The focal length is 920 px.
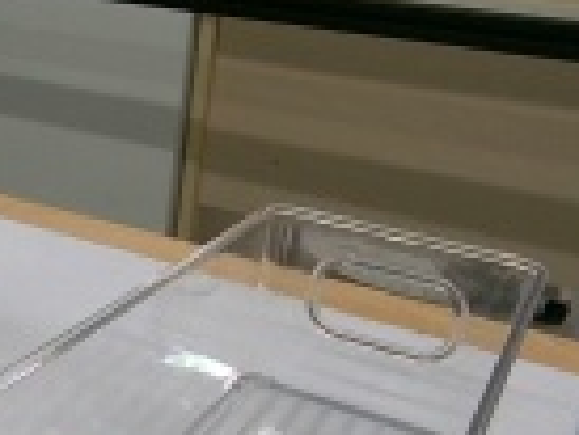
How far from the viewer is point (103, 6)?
158.4cm

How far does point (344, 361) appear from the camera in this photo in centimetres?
36.9

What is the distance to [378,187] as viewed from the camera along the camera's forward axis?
1.547 meters

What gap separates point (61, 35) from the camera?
5.318 ft

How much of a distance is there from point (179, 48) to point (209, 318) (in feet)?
4.249

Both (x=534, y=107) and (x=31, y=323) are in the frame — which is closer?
(x=31, y=323)

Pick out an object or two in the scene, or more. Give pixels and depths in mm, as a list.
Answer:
- tray (52,377): 214 mm

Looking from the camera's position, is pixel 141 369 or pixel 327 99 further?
pixel 327 99

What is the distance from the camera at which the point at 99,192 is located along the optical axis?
66.10 inches

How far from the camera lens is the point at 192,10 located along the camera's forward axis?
48.18 inches

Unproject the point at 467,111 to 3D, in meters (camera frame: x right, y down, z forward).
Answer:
(0.247, -0.150, 1.472)

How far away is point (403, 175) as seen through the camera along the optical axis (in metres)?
1.529

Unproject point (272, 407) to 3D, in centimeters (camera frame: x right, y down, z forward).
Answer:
(-0.7, 7.2, 35.3)

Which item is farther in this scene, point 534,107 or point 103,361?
point 534,107

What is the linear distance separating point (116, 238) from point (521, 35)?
2.191 feet

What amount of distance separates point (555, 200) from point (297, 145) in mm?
389

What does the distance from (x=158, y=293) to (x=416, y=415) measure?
0.128 meters

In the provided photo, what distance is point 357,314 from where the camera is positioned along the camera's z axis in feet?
1.196
